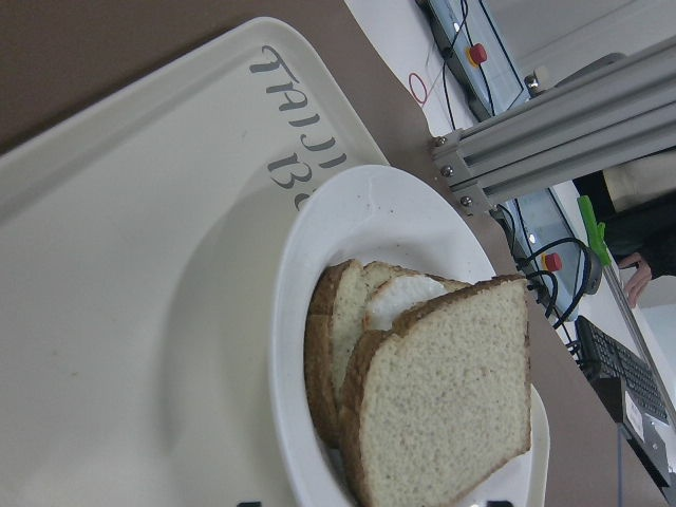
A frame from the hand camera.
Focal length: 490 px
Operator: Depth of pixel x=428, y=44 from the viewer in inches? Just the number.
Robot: 28.3
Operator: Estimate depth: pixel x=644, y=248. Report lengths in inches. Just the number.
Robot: 49.2
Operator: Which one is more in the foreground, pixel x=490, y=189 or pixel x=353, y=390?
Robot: pixel x=353, y=390
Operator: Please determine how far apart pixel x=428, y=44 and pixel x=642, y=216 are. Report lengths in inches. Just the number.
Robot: 31.9
